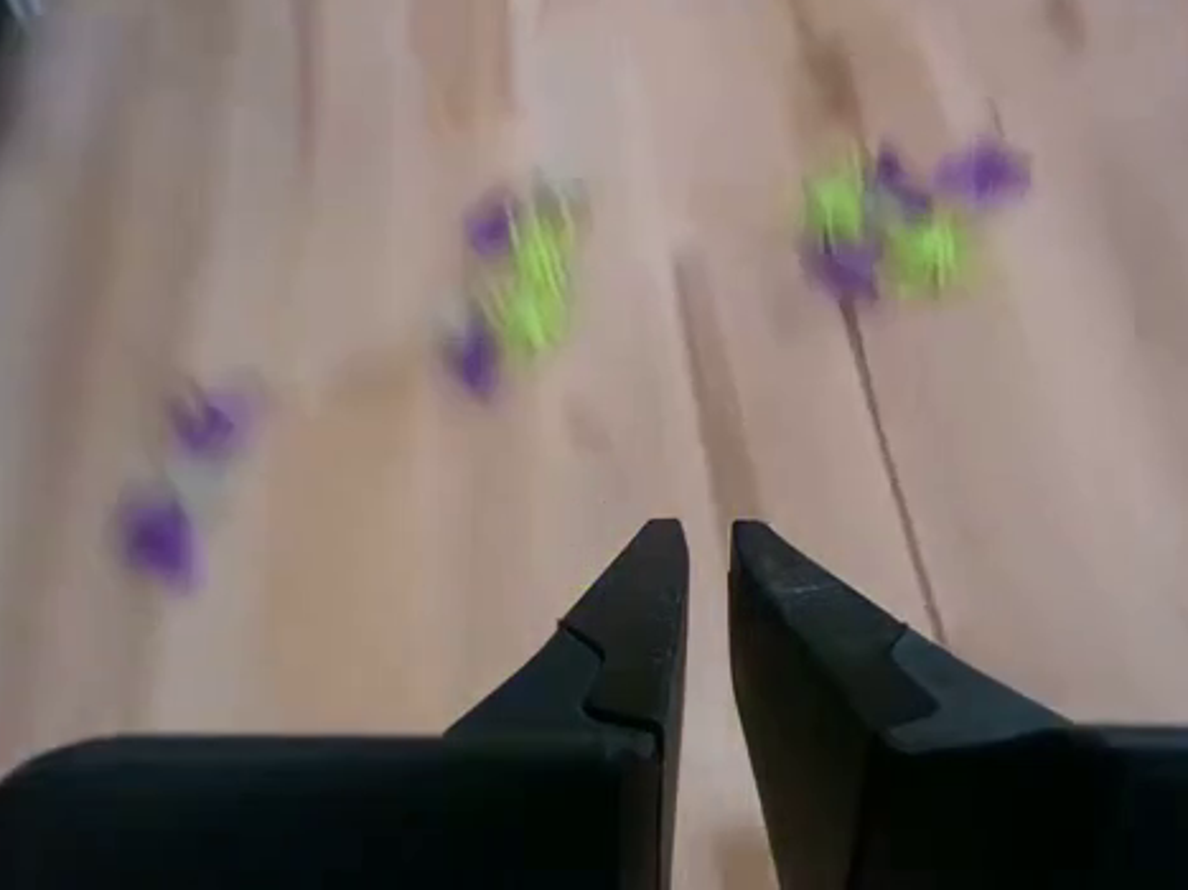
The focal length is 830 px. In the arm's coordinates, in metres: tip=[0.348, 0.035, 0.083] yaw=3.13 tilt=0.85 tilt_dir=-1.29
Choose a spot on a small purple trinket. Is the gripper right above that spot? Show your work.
Small purple trinket: pixel (156, 522)
Going straight down, the gripper lands at: (814, 673)
Offset right in the picture ≈ -0.203 m
Offset up in the picture ≈ 0.055 m
Picture right, in the arm's axes = (cos(yaw), sin(yaw)) = (cos(3.13), sin(3.13)) = (-1.000, 0.012)
Picture up, in the arm's axes = (-sin(yaw), cos(yaw)) = (-0.012, -1.000)
Move = offset right × picture right + offset up × picture up = -0.203 × (-1.000, 0.012) + 0.055 × (-0.012, -1.000) = (0.202, -0.057) m
Target = tip + move = (0.348, 0.035) + (0.202, -0.057) = (0.550, -0.022) m
Length of the move = √(0.202² + (-0.057)²) = 0.210 m
Lined up (within 0.02 m)? 0.210 ≥ 0.02, so no
